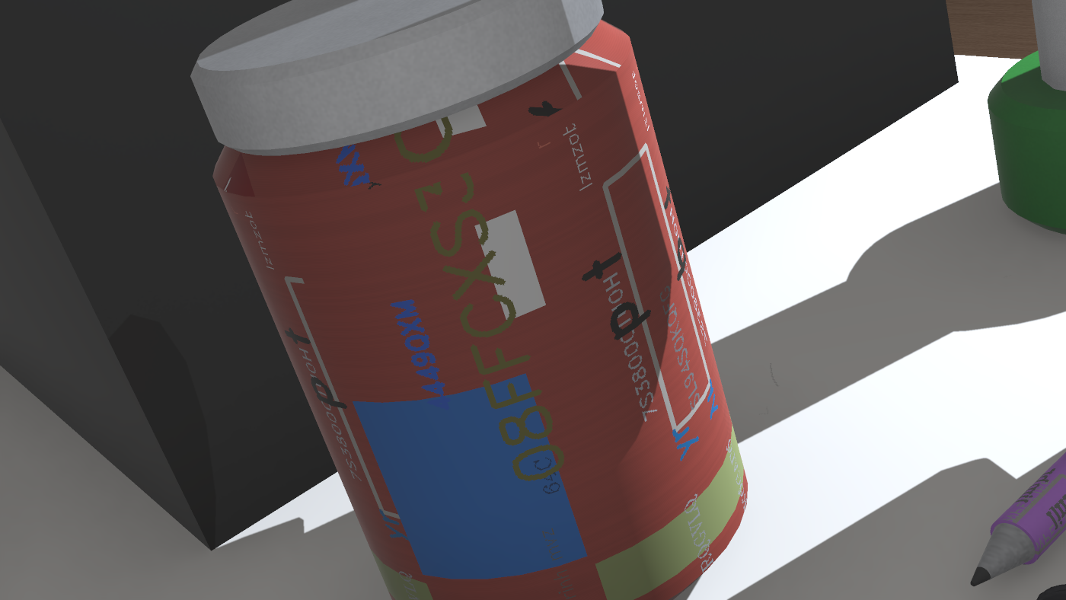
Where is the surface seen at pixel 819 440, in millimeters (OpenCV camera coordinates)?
(63, 31, 282)

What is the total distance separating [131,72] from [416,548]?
4.96 inches

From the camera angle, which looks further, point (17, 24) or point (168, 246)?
point (168, 246)

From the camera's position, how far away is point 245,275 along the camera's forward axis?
308 millimetres

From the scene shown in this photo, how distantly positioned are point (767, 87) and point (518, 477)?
0.214 metres

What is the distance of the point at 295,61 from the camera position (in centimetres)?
19.9

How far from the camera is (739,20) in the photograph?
1.266 feet

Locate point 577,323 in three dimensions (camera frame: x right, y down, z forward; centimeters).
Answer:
(0.7, 0.4, 21.5)

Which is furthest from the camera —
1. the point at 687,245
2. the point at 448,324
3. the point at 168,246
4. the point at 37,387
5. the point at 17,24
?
the point at 37,387

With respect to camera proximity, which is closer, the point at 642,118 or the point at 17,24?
the point at 642,118

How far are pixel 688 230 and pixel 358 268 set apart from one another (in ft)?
0.647

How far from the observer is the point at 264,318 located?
0.313 metres

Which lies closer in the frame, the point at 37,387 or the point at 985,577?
the point at 985,577

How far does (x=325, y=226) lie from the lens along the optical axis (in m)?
0.206

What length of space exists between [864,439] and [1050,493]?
52 millimetres

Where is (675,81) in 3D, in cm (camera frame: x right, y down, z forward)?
(4.2, -6.4, 37.5)

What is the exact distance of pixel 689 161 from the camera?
1.261 ft

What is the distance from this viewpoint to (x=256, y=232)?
0.217 metres

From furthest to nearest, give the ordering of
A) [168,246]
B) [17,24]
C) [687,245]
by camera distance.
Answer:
[687,245]
[168,246]
[17,24]

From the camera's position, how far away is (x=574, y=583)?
9.15 inches

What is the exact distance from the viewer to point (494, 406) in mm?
217

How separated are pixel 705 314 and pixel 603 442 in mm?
133

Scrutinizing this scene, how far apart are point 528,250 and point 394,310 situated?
0.024 m
